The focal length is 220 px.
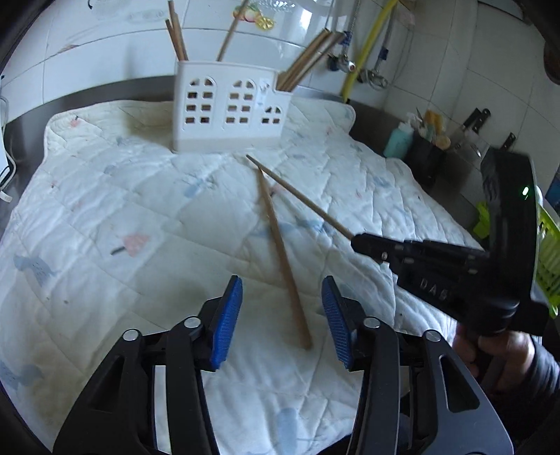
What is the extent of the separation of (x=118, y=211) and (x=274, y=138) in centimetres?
27.8

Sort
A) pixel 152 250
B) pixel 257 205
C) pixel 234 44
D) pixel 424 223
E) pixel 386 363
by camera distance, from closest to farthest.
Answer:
pixel 386 363 → pixel 152 250 → pixel 257 205 → pixel 424 223 → pixel 234 44

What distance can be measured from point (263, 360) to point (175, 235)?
126 mm

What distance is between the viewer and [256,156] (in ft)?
1.070

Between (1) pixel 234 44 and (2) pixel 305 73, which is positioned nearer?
(2) pixel 305 73

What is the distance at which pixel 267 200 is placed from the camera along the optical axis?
238 millimetres

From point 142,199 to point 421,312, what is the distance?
30.8cm

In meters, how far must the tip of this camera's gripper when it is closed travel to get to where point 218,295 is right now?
0.050

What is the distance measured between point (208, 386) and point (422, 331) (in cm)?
17.9

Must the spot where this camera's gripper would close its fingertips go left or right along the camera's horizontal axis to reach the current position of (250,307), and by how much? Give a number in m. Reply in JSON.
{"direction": "left", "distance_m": 0.022}

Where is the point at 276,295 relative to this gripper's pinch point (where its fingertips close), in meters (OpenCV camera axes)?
(-0.004, 0.017, 0.025)

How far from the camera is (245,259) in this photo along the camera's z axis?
175 mm

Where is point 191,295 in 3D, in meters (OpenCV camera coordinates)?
(-0.064, 0.049, 0.138)

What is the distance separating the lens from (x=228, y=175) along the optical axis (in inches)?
10.44

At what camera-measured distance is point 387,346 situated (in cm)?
6.1

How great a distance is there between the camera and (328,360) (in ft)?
0.407

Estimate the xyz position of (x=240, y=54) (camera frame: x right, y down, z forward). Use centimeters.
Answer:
(-8.9, -37.0, 34.9)

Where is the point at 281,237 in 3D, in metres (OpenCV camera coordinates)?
(0.000, 0.010, 0.204)

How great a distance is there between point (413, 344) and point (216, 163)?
29.4 cm

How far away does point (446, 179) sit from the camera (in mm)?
635

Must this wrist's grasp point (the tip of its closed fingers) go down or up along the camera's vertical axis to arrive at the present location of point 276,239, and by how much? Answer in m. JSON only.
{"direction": "up", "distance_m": 0.023}

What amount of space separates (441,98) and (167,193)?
0.783 meters

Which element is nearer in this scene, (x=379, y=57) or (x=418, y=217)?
(x=418, y=217)

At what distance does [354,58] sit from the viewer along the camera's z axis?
44.6 cm

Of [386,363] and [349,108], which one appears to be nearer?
[386,363]

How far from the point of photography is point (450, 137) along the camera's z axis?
58.6 centimetres

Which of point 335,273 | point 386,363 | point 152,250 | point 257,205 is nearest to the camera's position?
point 386,363
